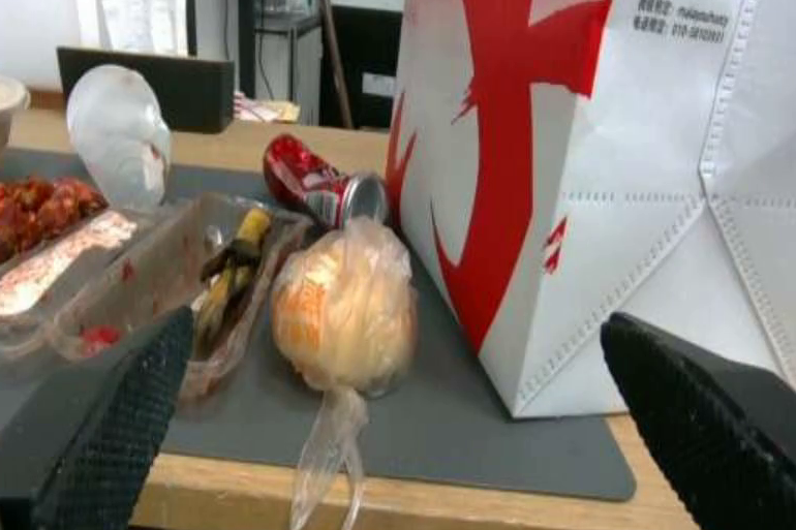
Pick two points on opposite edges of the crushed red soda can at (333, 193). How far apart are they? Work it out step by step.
True size ≈ 12.6 cm
Endpoints: (262, 160), (389, 219)
Size in pixels = √((389 − 262)² + (219 − 160)²) = 140 px
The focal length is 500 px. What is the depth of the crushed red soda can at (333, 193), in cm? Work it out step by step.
Distance from the camera = focal length × true size ÷ size in pixels = 500 × 12.6 ÷ 140 = 45.0 cm
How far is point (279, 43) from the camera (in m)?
1.785
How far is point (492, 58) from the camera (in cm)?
27.3
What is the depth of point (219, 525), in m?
0.225
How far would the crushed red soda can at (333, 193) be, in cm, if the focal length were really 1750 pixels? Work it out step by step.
Distance from the camera = focal length × true size ÷ size in pixels = 1750 × 12.6 ÷ 140 = 157.5 cm
